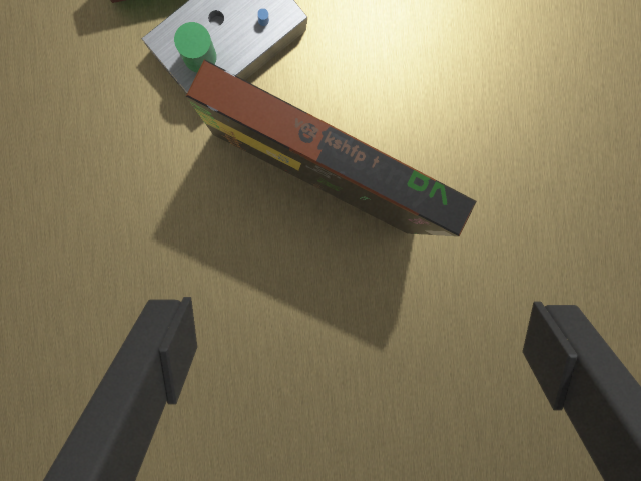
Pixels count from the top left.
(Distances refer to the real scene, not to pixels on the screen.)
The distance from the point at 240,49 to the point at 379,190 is 0.130 m.
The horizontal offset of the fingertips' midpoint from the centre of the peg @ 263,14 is 0.148 m.
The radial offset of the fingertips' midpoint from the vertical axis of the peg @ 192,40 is 0.140 m.
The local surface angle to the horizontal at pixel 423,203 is 0°.
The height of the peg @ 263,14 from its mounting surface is 0.009 m.
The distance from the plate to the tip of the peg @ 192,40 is 0.025 m.
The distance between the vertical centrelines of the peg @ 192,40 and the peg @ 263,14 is 0.041 m.
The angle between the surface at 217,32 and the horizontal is 0°.
